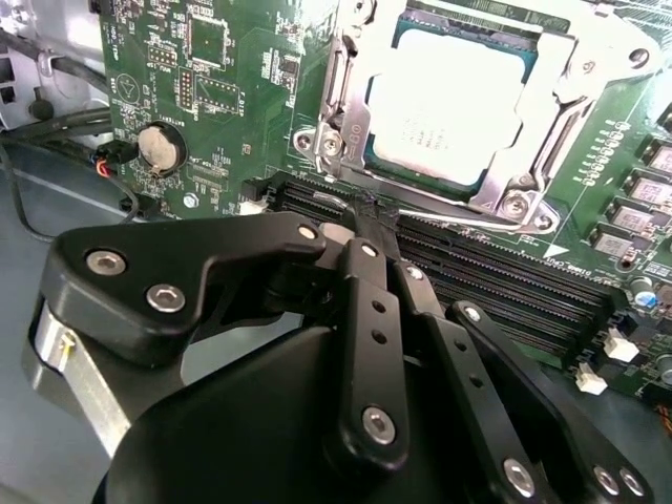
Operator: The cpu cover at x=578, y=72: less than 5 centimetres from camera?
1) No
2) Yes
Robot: 1)
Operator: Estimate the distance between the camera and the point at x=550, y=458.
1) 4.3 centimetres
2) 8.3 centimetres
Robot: 2)
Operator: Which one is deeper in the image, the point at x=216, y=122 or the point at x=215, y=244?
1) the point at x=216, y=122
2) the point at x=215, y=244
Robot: 1)
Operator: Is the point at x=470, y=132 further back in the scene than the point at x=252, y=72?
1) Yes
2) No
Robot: 2)
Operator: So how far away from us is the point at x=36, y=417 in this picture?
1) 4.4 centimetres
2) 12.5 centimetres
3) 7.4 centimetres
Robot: 2)
